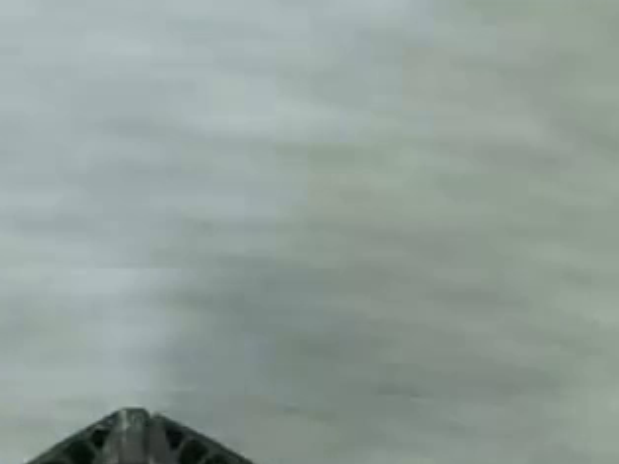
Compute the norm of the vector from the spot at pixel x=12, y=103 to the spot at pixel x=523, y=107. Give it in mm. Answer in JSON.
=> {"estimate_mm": 69}
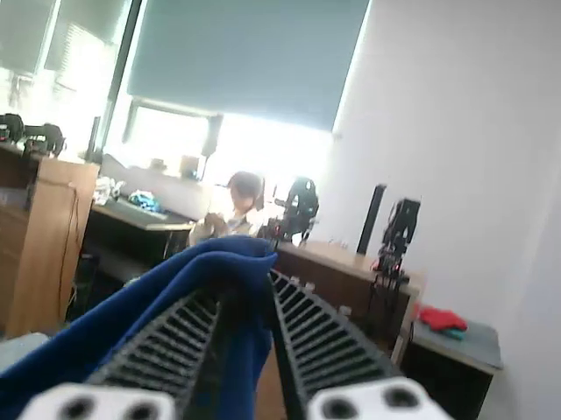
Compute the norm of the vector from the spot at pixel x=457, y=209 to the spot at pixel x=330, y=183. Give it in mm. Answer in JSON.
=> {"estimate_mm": 678}
